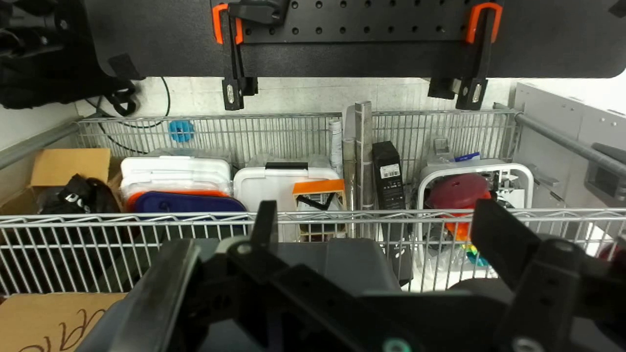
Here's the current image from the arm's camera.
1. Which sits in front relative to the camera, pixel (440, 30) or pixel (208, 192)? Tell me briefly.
Comparing how far pixel (440, 30) and pixel (208, 192) are from the camera, the nearer is pixel (440, 30).
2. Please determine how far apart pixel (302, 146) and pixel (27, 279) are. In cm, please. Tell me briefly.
Going straight from pixel (302, 146) to pixel (27, 279) covers 76.0 centimetres.
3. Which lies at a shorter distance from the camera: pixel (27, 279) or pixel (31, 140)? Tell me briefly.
Of pixel (27, 279) and pixel (31, 140), the one in front from the camera's view is pixel (27, 279).
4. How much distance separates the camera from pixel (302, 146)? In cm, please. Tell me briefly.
Pixel (302, 146) lies at roughly 116.2 centimetres from the camera.
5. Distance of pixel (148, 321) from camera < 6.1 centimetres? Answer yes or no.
no
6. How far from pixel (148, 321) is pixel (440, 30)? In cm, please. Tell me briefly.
The segment joining pixel (440, 30) and pixel (148, 321) has a length of 39.5 centimetres.
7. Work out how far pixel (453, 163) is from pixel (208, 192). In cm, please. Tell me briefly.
Measured point to point, pixel (453, 163) and pixel (208, 192) are 70.9 centimetres apart.
